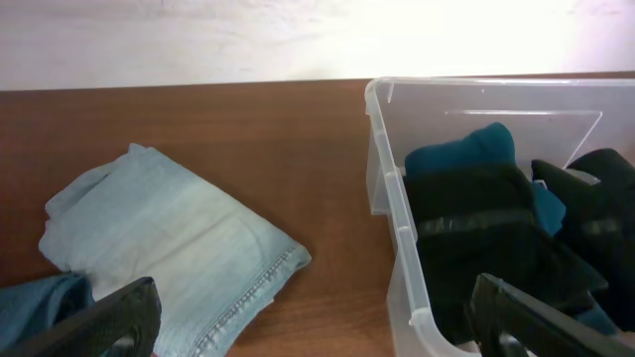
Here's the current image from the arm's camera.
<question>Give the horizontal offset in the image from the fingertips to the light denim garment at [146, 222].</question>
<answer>17.8 centimeters left</answer>
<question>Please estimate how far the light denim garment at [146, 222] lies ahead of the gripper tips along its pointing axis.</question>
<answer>around 20.7 centimeters</answer>
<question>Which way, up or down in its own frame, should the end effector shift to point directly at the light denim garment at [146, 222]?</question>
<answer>down</answer>
